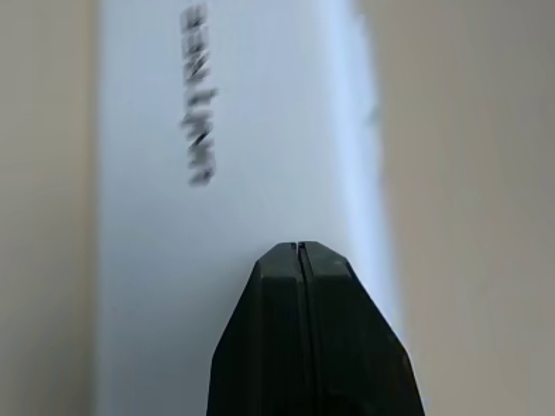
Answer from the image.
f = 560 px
| closer one (pixel (x=168, y=408), pixel (x=230, y=131)) | pixel (x=168, y=408) |
| depth reading for pixel (x=232, y=165) | 6.0 inches |
| pixel (x=441, y=65)/pixel (x=283, y=123) closer to camera | pixel (x=283, y=123) |
| lens-to-pixel (x=285, y=138) distance | 6.1 inches |
| camera depth of pixel (x=222, y=79) | 6.5 inches |
